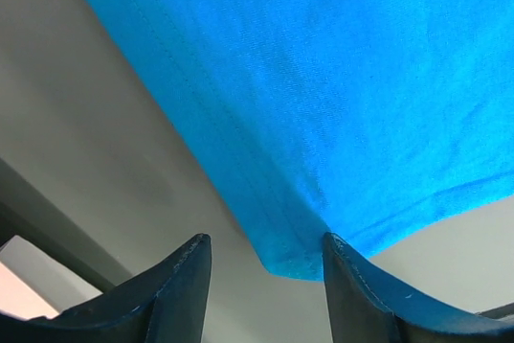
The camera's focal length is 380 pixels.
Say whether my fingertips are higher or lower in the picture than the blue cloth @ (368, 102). Lower.
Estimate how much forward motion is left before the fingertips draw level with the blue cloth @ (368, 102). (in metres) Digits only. 0.026
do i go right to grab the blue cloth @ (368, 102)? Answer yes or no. Yes.
